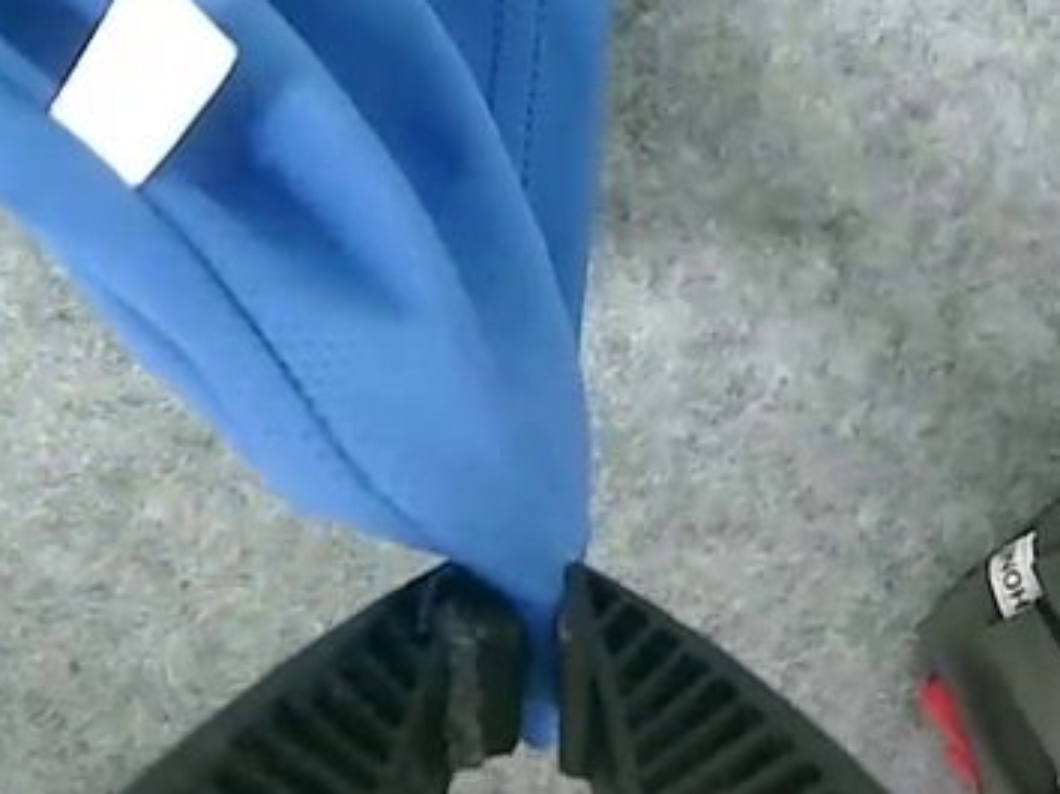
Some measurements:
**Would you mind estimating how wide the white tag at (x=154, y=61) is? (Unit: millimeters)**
20 mm

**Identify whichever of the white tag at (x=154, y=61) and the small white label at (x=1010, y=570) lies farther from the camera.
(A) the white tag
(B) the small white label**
(B)

